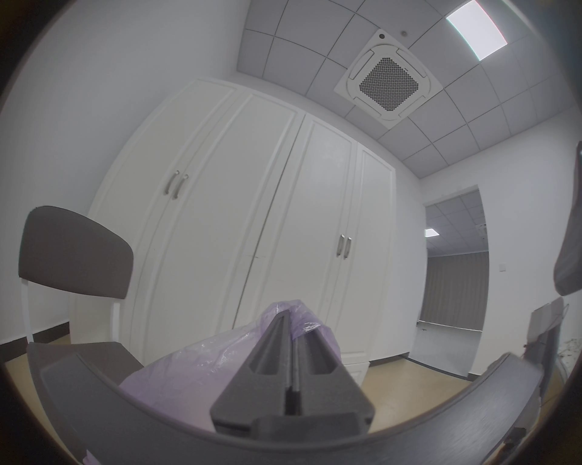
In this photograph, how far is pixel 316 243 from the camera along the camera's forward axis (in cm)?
69.9

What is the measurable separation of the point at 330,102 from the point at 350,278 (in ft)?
6.947

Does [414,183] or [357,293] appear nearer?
[357,293]

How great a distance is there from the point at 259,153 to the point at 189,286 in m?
0.638

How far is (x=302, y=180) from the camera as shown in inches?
28.66

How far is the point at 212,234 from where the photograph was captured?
559 mm

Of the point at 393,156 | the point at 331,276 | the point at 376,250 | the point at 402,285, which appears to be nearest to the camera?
the point at 331,276

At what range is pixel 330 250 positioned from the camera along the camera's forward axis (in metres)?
0.720

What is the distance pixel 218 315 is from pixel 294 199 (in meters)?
0.575

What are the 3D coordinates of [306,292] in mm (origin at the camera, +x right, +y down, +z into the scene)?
(72, 256, 649)

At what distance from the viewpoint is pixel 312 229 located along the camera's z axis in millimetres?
705

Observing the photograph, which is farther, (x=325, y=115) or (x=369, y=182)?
(x=325, y=115)

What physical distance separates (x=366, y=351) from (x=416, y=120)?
2.463 meters

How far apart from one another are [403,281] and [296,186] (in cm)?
189.8

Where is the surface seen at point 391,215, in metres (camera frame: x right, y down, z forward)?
(0.660, -0.115, 0.917)

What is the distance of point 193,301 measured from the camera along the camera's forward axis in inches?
19.52

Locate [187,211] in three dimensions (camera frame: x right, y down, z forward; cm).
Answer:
(-39.7, -8.2, 53.7)

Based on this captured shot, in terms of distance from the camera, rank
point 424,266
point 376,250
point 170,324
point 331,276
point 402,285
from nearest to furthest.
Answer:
point 170,324 < point 331,276 < point 376,250 < point 402,285 < point 424,266

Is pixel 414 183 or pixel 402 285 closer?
pixel 402 285

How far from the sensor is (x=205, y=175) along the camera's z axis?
58.0cm

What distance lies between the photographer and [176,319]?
45.9cm

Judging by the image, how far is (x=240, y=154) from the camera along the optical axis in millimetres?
647

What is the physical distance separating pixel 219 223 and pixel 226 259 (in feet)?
0.456
